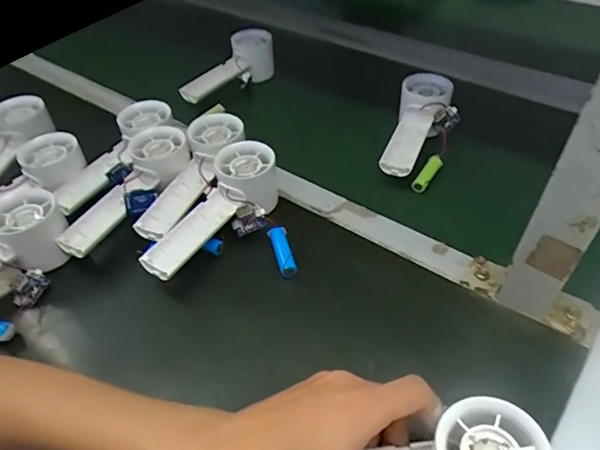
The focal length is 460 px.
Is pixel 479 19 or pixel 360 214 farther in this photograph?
pixel 479 19

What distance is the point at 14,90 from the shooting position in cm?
52.7

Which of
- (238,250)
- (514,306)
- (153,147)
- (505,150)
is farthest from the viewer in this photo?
(505,150)

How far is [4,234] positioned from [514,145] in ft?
1.909

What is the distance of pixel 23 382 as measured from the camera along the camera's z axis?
27.5cm

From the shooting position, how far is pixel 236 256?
418 mm

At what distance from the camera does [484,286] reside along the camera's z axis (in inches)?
15.16

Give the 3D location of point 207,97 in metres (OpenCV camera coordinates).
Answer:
(-0.126, -0.173, 0.621)

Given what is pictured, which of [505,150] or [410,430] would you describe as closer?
[410,430]

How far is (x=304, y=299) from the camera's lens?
0.401 metres

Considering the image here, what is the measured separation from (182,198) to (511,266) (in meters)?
0.295

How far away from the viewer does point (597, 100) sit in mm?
252

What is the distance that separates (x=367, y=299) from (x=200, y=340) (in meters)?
0.149

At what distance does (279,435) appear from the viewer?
23.8 centimetres

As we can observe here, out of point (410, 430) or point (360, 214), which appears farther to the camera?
point (360, 214)

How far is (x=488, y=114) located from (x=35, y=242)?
20.15 inches

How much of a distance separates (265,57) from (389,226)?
1.244ft

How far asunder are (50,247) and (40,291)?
39 millimetres

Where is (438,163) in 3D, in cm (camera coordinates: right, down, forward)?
(15.4, -6.9, 50.7)

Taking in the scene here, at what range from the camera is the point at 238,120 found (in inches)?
19.16

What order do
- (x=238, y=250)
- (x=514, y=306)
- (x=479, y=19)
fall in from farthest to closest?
(x=479, y=19) > (x=238, y=250) > (x=514, y=306)

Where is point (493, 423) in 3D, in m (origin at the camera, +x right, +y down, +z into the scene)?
(0.110, 0.112, 0.259)

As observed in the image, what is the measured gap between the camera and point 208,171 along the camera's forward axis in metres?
0.465
